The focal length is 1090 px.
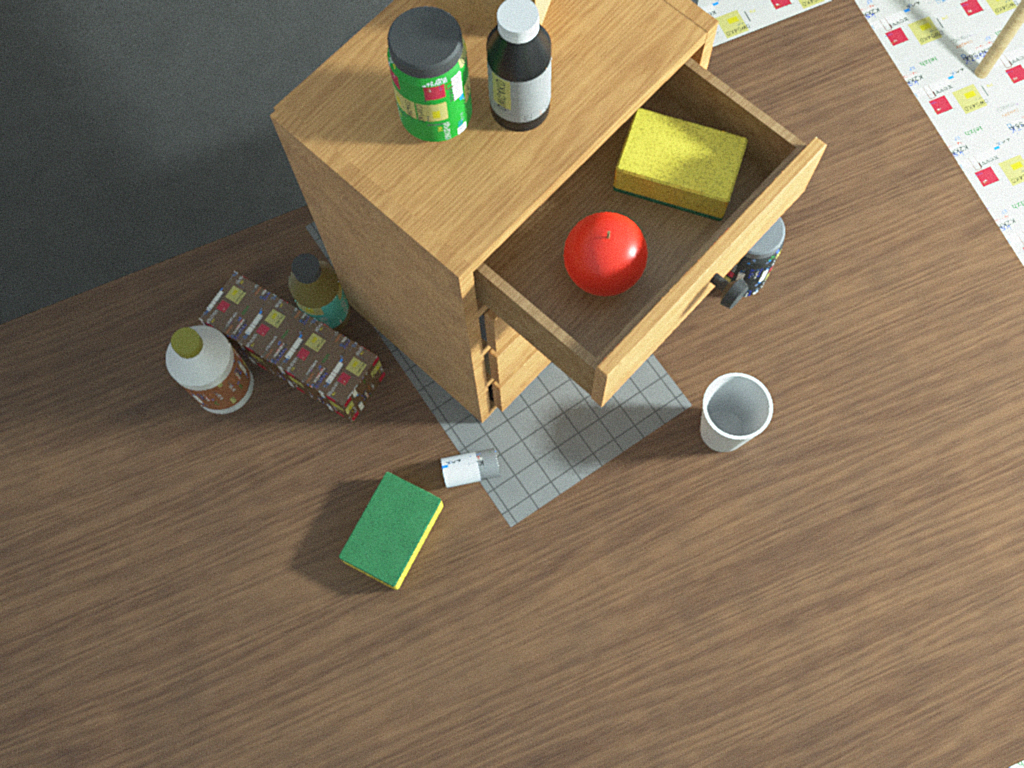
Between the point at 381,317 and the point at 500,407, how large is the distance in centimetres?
16.6

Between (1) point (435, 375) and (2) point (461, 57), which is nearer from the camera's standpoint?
(2) point (461, 57)

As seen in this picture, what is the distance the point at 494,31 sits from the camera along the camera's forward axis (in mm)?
812

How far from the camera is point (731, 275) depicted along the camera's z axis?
1.24 m

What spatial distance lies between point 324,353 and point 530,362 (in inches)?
9.02

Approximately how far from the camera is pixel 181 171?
1740 millimetres

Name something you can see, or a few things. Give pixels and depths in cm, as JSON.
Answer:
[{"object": "bottle", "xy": [519, 67], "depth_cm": 81.3}, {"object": "jar", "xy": [430, 73], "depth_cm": 80.0}]

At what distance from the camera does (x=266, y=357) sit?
3.956ft

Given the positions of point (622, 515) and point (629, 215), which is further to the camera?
point (622, 515)

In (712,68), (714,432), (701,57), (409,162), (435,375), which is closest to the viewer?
(409,162)

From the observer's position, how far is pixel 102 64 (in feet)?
4.77

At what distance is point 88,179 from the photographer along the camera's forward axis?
1661 mm

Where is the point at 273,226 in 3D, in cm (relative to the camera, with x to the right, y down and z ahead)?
(-29.1, -19.2, 133.0)

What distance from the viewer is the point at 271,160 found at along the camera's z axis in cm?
181.4

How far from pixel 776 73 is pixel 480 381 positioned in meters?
0.60

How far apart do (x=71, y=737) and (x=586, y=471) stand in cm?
61.7

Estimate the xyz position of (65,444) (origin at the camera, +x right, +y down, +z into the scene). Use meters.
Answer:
(-0.511, 0.069, 1.249)

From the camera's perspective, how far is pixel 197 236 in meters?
1.93
